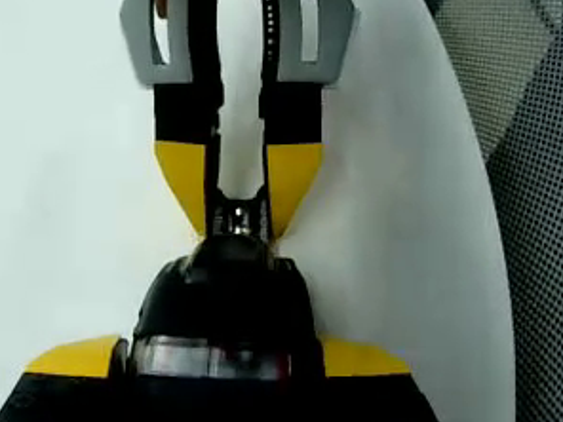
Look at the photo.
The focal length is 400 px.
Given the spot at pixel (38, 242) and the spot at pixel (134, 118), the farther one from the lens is the spot at pixel (134, 118).
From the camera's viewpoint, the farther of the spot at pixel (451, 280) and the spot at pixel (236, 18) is the spot at pixel (236, 18).
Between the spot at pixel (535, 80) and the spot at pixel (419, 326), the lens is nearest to the spot at pixel (419, 326).
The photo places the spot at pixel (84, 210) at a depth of 18 centimetres.
